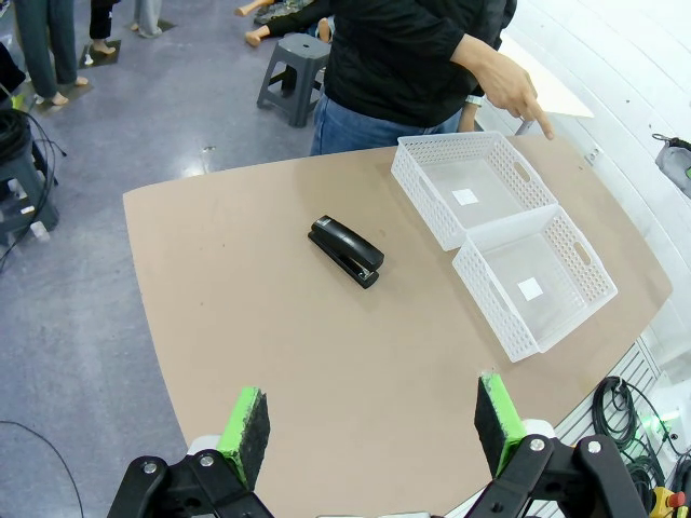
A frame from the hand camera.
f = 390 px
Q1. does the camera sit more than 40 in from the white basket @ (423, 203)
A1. no

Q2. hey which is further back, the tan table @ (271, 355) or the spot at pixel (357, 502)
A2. the tan table @ (271, 355)

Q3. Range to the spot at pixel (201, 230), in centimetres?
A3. 53.1 cm

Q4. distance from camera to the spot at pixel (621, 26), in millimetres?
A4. 1263 mm

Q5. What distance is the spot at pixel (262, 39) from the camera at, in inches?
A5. 97.4 in

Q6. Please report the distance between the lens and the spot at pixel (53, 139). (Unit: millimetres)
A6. 1591 mm

